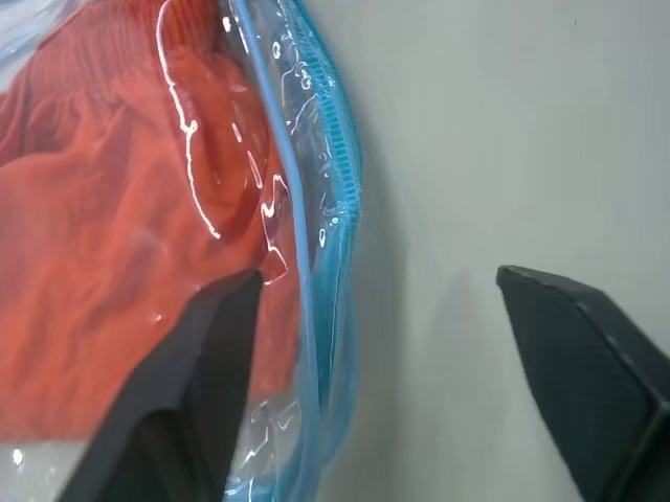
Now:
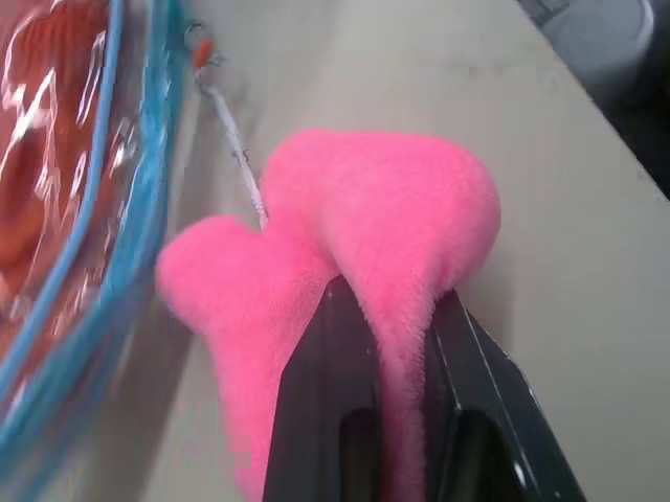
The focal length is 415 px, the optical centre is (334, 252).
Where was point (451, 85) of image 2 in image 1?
out of view
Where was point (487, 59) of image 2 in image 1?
out of view
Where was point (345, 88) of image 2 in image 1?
out of view
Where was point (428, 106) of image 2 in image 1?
out of view
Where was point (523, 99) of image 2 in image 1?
out of view
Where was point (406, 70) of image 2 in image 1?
out of view
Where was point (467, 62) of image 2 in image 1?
out of view
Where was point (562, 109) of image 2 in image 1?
out of view
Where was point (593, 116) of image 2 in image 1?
out of view
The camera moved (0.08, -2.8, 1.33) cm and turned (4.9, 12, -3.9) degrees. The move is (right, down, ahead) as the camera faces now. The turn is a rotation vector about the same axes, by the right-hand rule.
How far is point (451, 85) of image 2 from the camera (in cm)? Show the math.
In image 1: out of view, so can't triangulate
Depth by eye ≈ 16.8 cm
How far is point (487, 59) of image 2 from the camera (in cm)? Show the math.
In image 1: out of view, so can't triangulate
Depth by eye ≈ 17.0 cm
